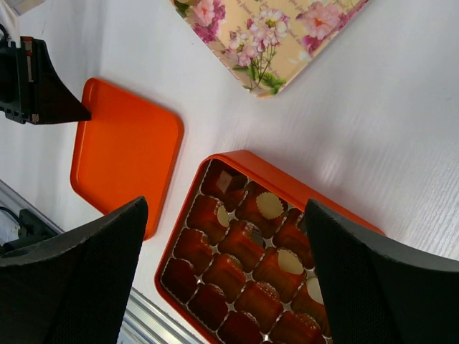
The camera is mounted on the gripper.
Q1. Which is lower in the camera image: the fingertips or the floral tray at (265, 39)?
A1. The fingertips.

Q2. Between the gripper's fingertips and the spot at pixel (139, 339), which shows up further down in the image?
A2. The spot at pixel (139, 339).

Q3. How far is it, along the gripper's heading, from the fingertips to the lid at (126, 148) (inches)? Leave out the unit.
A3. 7.6

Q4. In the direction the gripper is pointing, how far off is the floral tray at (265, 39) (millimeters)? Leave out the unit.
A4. 193

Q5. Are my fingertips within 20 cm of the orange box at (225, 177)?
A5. Yes.

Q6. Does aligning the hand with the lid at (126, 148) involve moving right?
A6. No.

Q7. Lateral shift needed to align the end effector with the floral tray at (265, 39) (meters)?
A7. right by 0.036

